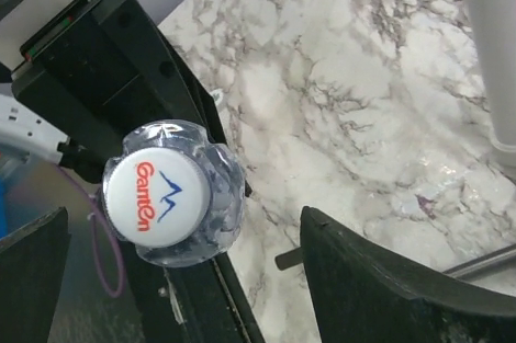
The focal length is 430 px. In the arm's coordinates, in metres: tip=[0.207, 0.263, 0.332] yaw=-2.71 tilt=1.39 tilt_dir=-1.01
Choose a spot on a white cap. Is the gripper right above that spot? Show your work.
White cap: pixel (158, 191)
Spot straight below the gripper: (182, 217)
Offset right in the image: about 0.006 m (as if seen from straight overhead; perspective puts the point's pixel left of the landing spot)
Offset up in the image: about 0.001 m
Image right, in the arm's axes = (cos(yaw), sin(yaw)) = (cos(-2.71), sin(-2.71)) = (-0.908, -0.418)
Image up, in the arm's axes = (-sin(yaw), cos(yaw)) = (0.418, -0.908)
Move = offset right * image right + offset up * image up = 0.006 * (-0.908, -0.418) + 0.001 * (0.418, -0.908) = (-0.005, -0.003) m
Target = tip + move = (0.207, 0.263) + (-0.005, -0.003) = (0.202, 0.260) m
Distance to move = sqrt((-0.005)^2 + (-0.003)^2) = 0.006 m
Lined up (within 0.02 m)? 0.006 < 0.02, so yes
